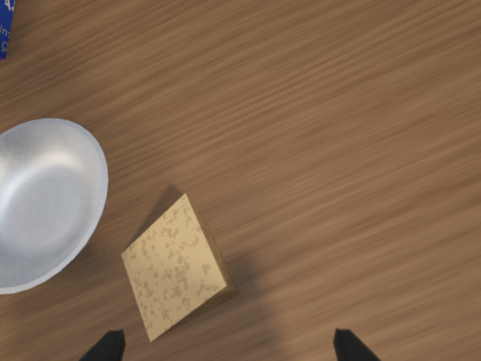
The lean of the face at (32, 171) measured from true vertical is 71°.
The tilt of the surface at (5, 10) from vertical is 0°.
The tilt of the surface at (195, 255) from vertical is 62°.
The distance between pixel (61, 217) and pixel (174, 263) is 3.2 inches.
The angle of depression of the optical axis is 64°.
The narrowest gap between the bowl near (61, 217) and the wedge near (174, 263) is 0.7 inches.
